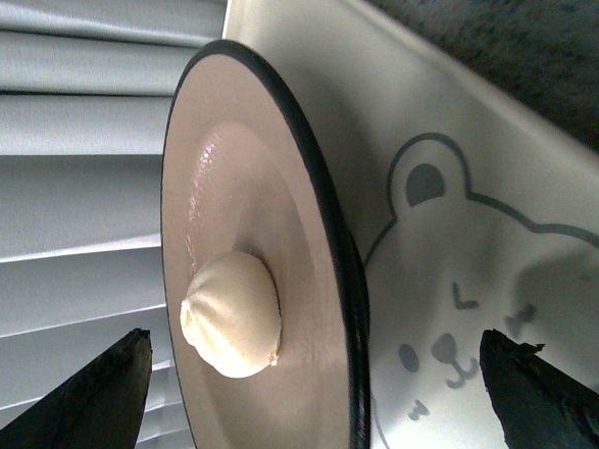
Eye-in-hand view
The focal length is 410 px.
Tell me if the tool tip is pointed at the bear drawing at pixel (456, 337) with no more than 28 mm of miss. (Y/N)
N
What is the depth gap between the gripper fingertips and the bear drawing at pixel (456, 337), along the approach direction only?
17 mm
